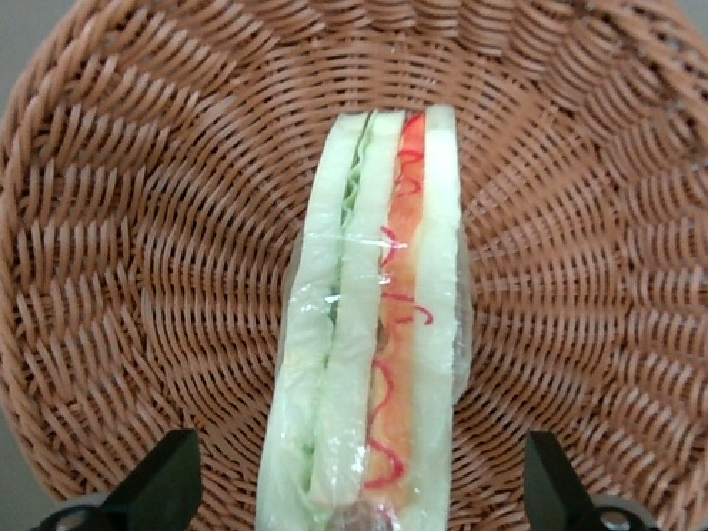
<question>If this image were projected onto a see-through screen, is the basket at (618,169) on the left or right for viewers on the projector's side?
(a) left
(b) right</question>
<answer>b</answer>
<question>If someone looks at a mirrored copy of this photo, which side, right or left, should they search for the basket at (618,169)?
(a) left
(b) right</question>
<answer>a</answer>
